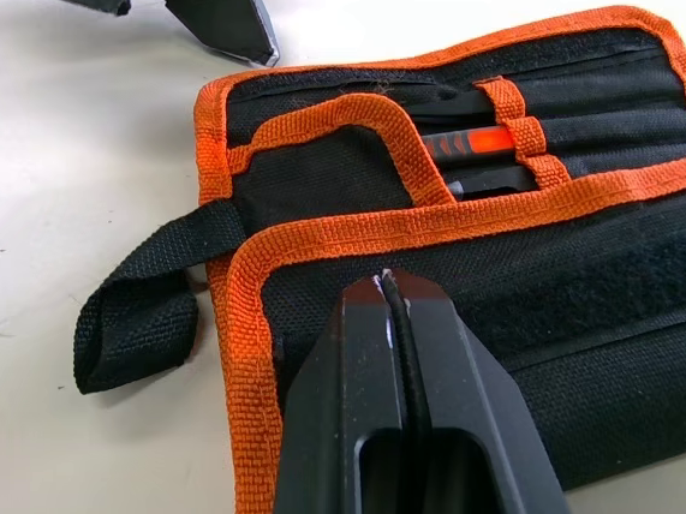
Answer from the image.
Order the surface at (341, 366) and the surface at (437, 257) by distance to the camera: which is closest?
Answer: The surface at (341, 366).
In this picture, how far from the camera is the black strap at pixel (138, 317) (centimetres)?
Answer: Approx. 10.9 cm.
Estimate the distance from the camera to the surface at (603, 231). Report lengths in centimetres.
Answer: Approx. 11.9 cm.
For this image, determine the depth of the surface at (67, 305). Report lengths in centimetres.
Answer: Approx. 12.5 cm.
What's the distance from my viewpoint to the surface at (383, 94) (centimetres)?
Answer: Approx. 15.3 cm.
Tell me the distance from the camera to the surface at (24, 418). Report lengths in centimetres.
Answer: Approx. 10.6 cm.
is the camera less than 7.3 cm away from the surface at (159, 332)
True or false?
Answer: False.
